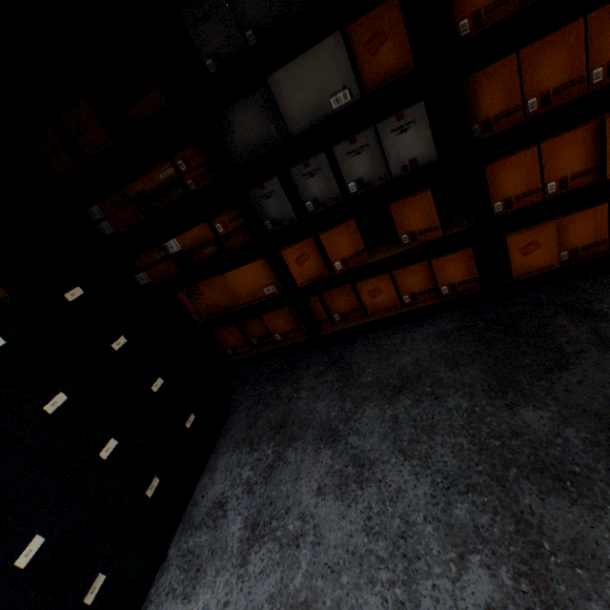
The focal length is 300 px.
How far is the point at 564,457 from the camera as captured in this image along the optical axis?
3.62 ft

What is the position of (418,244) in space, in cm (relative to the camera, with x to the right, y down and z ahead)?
(68, -36, 183)

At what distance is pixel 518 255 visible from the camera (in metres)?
1.77

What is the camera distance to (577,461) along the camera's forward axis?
108 centimetres

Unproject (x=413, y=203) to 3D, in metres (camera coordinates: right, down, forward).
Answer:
(0.62, -0.58, 1.74)

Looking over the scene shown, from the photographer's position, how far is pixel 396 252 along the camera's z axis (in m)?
1.89

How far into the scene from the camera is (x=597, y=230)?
64.9 inches

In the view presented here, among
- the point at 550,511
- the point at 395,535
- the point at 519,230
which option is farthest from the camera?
the point at 519,230

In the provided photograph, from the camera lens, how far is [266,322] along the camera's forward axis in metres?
2.41

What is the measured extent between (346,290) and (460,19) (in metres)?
1.46

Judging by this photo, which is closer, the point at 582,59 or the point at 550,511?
the point at 550,511

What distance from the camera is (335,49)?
1413 millimetres

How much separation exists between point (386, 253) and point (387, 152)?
0.58 meters

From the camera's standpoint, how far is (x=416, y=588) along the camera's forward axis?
0.99 meters

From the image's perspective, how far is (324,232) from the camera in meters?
1.91

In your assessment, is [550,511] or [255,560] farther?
[255,560]

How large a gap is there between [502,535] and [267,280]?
176 centimetres

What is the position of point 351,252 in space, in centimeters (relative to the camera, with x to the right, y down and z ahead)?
(30, -34, 198)

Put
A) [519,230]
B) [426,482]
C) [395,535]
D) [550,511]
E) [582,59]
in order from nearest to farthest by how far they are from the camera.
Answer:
[550,511], [395,535], [426,482], [582,59], [519,230]

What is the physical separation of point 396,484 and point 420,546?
0.75 ft

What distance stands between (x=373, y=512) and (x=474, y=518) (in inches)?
14.5

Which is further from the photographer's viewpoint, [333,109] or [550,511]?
[333,109]

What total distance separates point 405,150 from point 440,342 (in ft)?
3.63
